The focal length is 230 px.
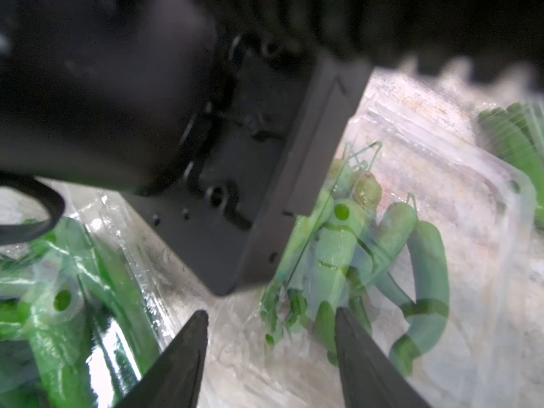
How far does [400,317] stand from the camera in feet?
0.587

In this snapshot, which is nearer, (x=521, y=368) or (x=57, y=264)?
(x=57, y=264)

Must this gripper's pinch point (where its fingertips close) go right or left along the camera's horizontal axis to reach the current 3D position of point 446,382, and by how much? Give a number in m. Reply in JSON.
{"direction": "right", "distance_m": 0.126}

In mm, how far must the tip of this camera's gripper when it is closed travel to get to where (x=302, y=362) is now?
91

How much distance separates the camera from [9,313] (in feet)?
0.403

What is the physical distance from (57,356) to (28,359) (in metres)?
0.026

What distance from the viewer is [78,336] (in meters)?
0.119

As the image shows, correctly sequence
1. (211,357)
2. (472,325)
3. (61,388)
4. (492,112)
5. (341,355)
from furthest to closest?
1. (492,112)
2. (472,325)
3. (211,357)
4. (61,388)
5. (341,355)

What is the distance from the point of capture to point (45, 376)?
0.374 feet

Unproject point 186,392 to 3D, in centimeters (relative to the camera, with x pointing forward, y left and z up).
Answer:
(8.0, 2.9, -6.0)

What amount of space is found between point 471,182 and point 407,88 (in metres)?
0.108

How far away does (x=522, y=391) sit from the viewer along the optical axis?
0.573ft

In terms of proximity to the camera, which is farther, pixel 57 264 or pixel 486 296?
pixel 486 296

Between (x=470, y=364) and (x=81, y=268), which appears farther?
(x=470, y=364)

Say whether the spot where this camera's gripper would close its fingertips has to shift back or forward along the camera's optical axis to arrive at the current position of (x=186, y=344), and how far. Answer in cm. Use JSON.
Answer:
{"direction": "back", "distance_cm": 2.2}

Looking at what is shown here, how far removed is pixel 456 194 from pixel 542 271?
90 mm

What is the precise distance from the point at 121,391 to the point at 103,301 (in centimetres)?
4.3

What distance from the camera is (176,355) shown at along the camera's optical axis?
0.232ft

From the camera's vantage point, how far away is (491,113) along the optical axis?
225 millimetres

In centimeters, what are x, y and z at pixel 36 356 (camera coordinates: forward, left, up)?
(11.5, 11.6, -7.0)

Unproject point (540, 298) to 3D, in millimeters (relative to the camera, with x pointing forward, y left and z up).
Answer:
(194, -224, -73)

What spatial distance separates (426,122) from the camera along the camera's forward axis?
0.230 m

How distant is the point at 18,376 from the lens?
12.2 centimetres

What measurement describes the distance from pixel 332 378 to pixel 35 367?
0.176m

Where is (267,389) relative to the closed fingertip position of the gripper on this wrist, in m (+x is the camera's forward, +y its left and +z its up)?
(0.062, 0.004, -0.069)

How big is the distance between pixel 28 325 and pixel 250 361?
4.90 inches

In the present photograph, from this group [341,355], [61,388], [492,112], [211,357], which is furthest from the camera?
[492,112]
